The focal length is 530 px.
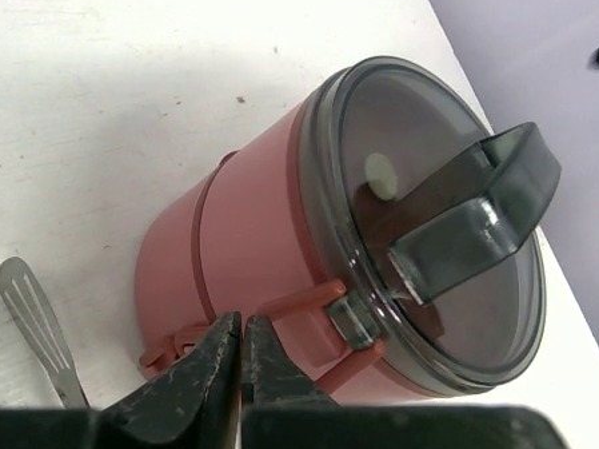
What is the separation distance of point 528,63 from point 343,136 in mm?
573

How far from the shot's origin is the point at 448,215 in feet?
0.564

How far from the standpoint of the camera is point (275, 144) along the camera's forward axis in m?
0.199

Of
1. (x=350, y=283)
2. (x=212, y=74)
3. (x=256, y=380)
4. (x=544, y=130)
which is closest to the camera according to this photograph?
(x=256, y=380)

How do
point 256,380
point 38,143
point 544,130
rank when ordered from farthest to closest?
point 544,130, point 38,143, point 256,380

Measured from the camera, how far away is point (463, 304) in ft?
0.696

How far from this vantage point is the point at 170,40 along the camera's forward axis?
361mm

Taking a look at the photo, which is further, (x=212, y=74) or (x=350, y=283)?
(x=212, y=74)

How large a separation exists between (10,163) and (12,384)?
10.9 centimetres

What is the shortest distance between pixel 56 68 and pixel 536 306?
0.281m

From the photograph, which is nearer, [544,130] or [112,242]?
[112,242]

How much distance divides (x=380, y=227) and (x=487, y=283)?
0.074m

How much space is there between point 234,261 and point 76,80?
0.563 ft

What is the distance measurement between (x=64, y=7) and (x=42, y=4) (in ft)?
0.046

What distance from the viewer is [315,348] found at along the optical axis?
175 mm

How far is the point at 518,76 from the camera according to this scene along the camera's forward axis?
0.684 m

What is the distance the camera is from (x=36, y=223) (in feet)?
0.832

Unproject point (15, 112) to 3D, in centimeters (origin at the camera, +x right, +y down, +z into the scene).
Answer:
(-14.8, -5.8, 26.7)

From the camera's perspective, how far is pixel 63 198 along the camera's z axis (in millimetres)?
268

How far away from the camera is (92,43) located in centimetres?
31.6

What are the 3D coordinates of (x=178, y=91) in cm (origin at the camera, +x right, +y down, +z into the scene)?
(-8.0, -8.7, 34.8)

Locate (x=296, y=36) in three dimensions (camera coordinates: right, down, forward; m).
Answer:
(-0.003, -0.160, 0.462)

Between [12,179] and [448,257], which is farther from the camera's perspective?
[12,179]
